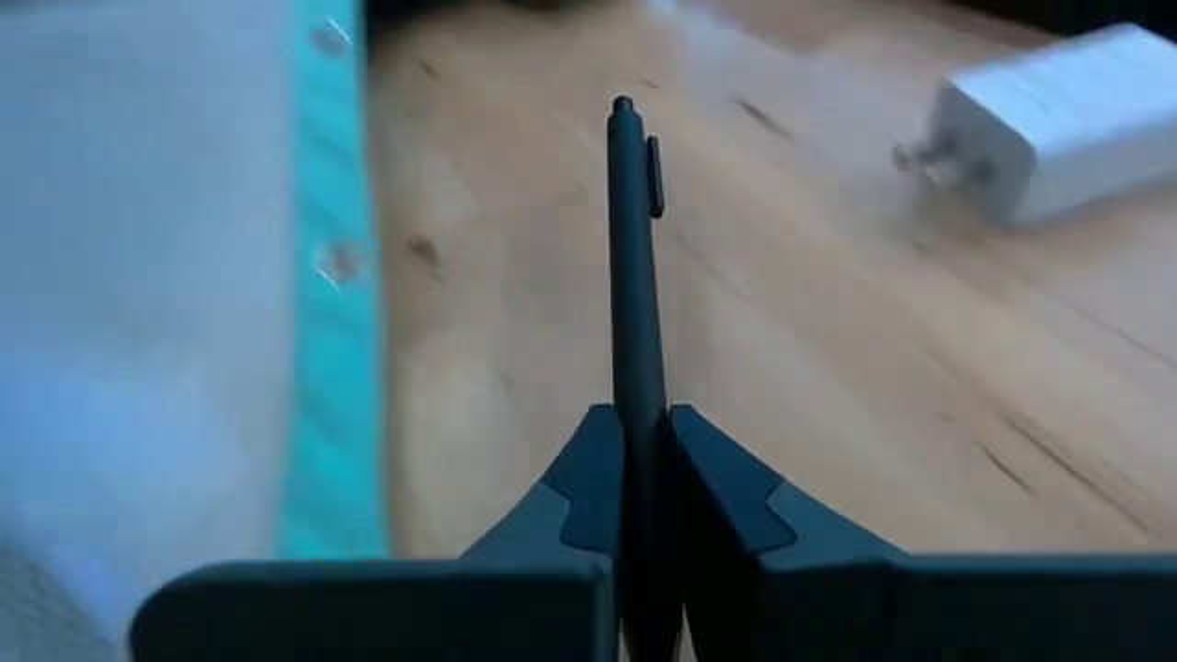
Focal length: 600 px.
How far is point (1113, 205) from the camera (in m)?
0.138
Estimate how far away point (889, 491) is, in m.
0.109
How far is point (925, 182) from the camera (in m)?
0.158
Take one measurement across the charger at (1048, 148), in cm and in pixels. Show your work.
Actual size ≈ 4.0 cm
Edge pixels: (1021, 56), (1067, 210)
Size in pixels = sqrt((1067 - 1021)^2 + (210 - 56)^2) = 161 px
